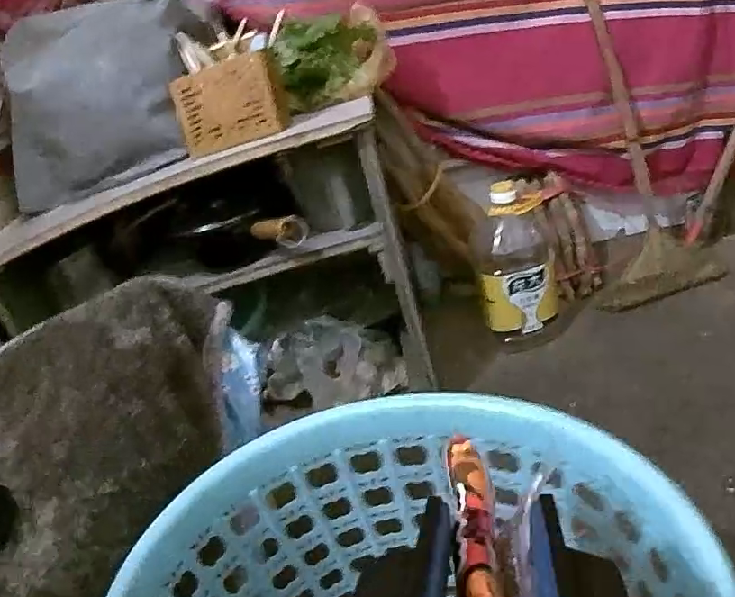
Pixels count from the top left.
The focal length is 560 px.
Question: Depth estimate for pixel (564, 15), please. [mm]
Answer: 1034 mm

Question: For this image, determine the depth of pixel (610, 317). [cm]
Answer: 108.4 cm

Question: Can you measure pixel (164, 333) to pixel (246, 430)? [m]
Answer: 0.113 m

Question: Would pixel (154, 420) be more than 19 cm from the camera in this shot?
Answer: Yes

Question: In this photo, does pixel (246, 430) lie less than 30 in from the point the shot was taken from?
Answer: Yes

